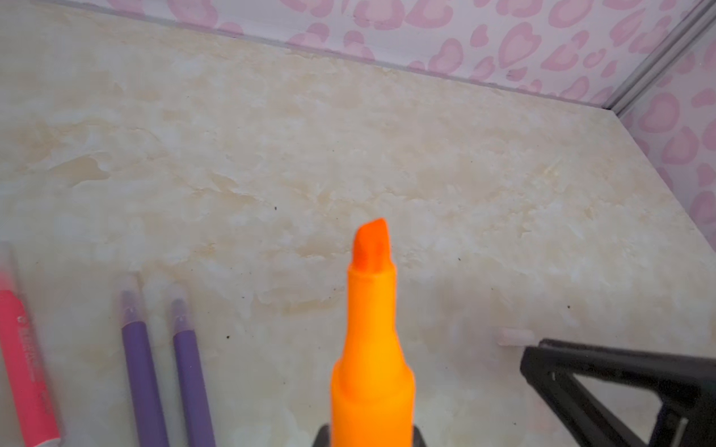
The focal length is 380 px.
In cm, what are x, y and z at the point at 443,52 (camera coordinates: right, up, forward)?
(13.9, 25.8, 61.9)

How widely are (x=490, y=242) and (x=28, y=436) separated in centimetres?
41.7

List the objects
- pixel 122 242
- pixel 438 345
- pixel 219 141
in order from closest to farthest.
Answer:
pixel 122 242 → pixel 438 345 → pixel 219 141

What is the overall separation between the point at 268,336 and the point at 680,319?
20.12 inches

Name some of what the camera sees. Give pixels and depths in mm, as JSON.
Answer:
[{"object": "table", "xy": [248, 156], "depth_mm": 397}, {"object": "orange highlighter pen", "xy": [370, 325], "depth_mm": 62}, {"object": "capped pink-red pen", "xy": [24, 366], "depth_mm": 235}]

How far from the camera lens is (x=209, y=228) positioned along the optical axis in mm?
340

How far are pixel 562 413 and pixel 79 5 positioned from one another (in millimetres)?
590

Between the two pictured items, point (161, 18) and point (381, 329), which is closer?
point (381, 329)

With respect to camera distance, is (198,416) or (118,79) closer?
(198,416)

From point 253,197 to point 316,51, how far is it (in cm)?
28.3

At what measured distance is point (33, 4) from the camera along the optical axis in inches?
16.53

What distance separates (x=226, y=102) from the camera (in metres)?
0.429

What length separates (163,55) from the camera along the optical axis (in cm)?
43.9

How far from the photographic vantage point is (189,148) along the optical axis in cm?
38.0

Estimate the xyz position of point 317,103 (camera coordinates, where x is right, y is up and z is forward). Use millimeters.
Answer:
(-50, 139, 476)

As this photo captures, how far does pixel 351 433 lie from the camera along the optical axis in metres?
0.063

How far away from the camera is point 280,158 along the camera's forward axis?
1.338 ft

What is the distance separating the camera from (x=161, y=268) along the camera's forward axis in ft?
1.005
